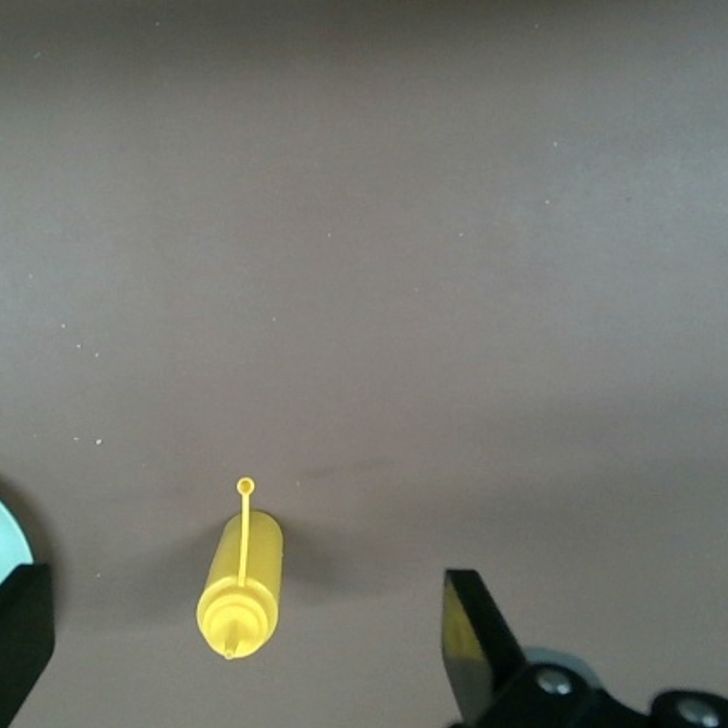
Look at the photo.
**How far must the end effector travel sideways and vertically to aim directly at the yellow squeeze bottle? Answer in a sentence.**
The sideways and vertical offset from the gripper's axis to the yellow squeeze bottle is 2.1 cm to the left and 11.6 cm down.

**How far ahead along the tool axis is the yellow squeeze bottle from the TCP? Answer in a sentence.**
In the pointing direction, the distance still to close between the jaws and the yellow squeeze bottle is 20.0 cm.

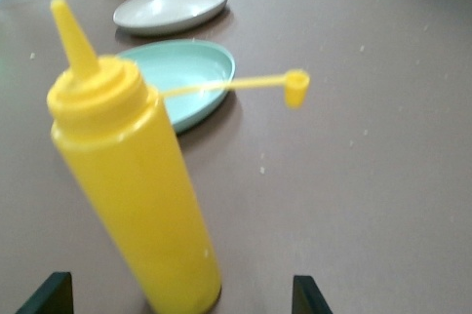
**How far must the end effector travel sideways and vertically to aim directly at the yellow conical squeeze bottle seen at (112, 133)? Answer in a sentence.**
The sideways and vertical offset from the gripper's axis to the yellow conical squeeze bottle is 2.6 cm to the left and 6.7 cm up.

